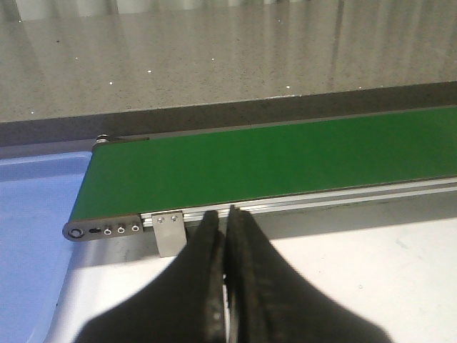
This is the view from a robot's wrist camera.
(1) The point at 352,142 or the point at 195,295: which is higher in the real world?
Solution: the point at 195,295
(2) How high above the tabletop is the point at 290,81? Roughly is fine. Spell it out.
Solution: ten centimetres
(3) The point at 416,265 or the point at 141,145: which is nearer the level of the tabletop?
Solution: the point at 416,265
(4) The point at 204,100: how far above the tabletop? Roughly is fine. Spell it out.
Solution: ten centimetres
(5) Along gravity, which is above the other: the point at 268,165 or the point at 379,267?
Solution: the point at 268,165
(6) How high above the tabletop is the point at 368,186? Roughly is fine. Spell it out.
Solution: seven centimetres
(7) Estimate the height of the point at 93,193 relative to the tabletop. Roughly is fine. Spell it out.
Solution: seven centimetres
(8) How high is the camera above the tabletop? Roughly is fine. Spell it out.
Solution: thirty-three centimetres
